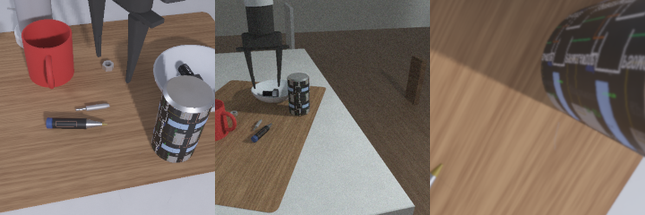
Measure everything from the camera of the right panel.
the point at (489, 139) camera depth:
22.0 cm
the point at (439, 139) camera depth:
21.3 cm
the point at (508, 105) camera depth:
22.0 cm
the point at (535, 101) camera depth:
22.4 cm
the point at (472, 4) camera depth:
20.6 cm
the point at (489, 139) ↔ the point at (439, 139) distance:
3.1 cm
